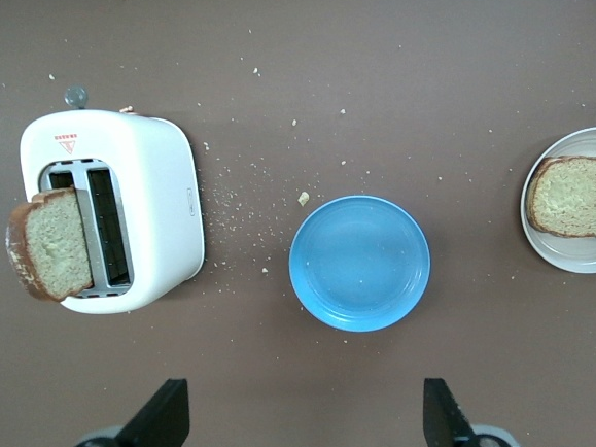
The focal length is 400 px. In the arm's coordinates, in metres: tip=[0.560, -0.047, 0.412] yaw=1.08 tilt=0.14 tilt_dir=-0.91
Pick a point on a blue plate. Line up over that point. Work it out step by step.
Blue plate: at (360, 254)
Where the gripper would land: (341, 218)
Gap right in the image ≈ 0.027 m
Gap up in the image ≈ -0.054 m
Image right, in the arm's axes = (cos(yaw), sin(yaw)) = (cos(1.08), sin(1.08)) = (0.471, 0.882)
Image up, in the arm's axes = (-sin(yaw), cos(yaw)) = (-0.882, 0.471)
Move = gap right × image right + gap up × image up = 0.027 × (0.471, 0.882) + (-0.054) × (-0.882, 0.471) = (0.060, -0.002) m
Target = tip + move = (0.560, -0.047) + (0.060, -0.002) = (0.620, -0.049) m
Length of the move = √(0.060² + (-0.002)²) = 0.060 m
Already lined up (within 0.02 m)? 0.060 ≥ 0.02, so no
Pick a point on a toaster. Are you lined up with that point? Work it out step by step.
Toaster: at (127, 164)
Where the gripper would land: (341, 218)
Gap right in the image ≈ -0.216 m
Gap up in the image ≈ 0.086 m
Image right, in the arm's axes = (cos(yaw), sin(yaw)) = (cos(1.08), sin(1.08)) = (0.471, 0.882)
Image up, in the arm's axes = (-sin(yaw), cos(yaw)) = (-0.882, 0.471)
Move = gap right × image right + gap up × image up = -0.216 × (0.471, 0.882) + 0.086 × (-0.882, 0.471) = (-0.178, -0.150) m
Target = tip + move = (0.560, -0.047) + (-0.178, -0.150) = (0.382, -0.197) m
Length of the move = √((-0.178)² + (-0.150)²) = 0.233 m
Lined up (within 0.02 m)? 0.233 ≥ 0.02, so no
